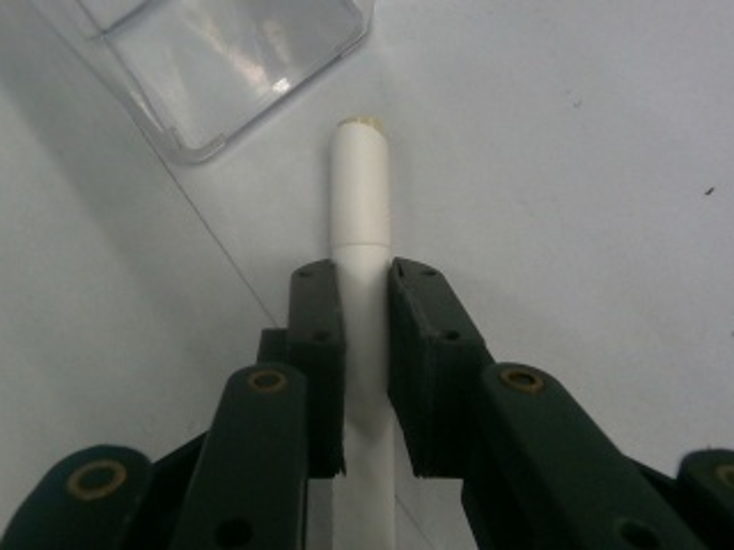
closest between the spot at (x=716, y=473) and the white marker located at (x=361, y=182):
the spot at (x=716, y=473)
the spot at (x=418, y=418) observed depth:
76 mm
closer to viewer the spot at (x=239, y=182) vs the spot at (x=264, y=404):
the spot at (x=264, y=404)
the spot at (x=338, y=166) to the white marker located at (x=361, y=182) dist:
14 mm
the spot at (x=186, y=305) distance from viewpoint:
109 mm
